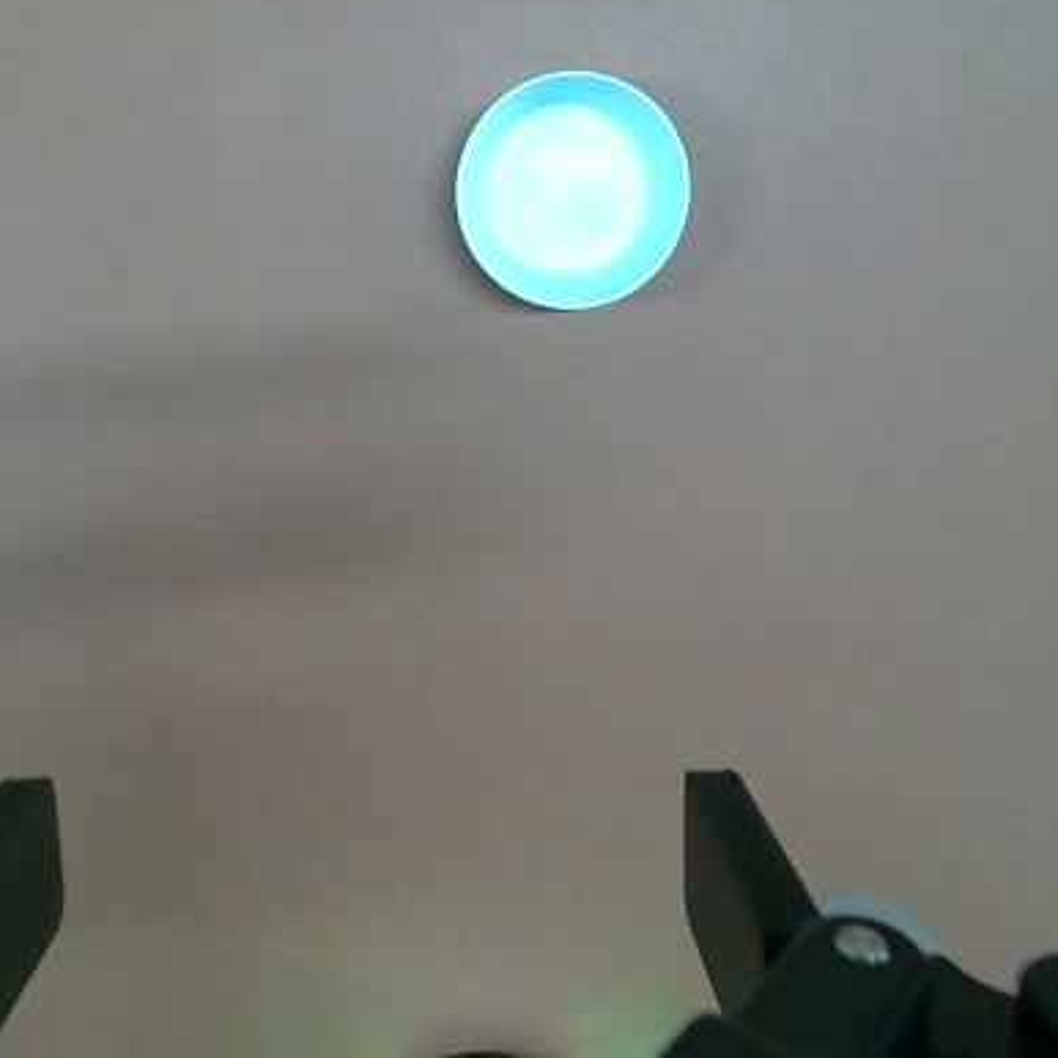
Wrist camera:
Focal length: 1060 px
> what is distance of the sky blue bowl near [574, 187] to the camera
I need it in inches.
Approx. 23 in
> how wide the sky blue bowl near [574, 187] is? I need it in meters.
Approx. 0.12 m
